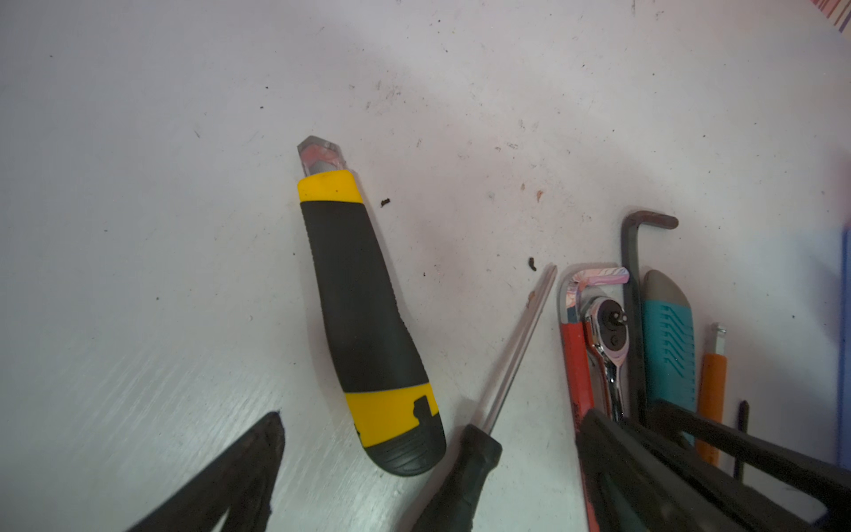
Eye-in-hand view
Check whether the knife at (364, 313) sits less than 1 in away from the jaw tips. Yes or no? No
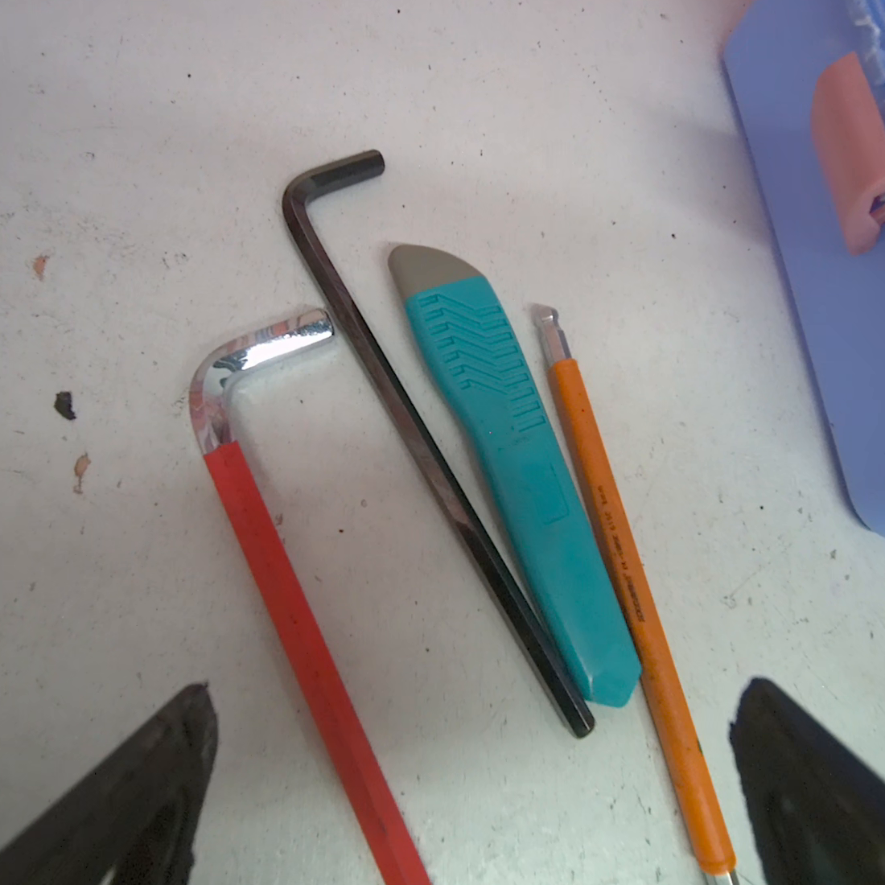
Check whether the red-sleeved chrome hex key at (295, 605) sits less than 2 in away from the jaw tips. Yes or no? No
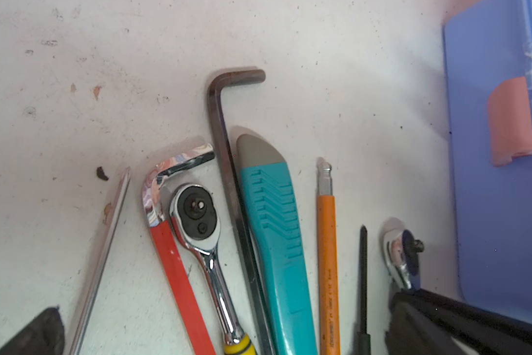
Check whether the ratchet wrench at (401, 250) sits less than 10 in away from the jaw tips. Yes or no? Yes
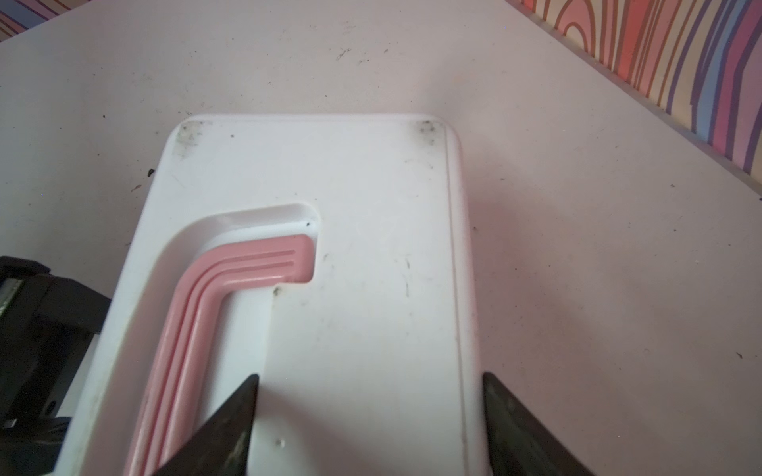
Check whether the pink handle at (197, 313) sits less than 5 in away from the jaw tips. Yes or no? Yes
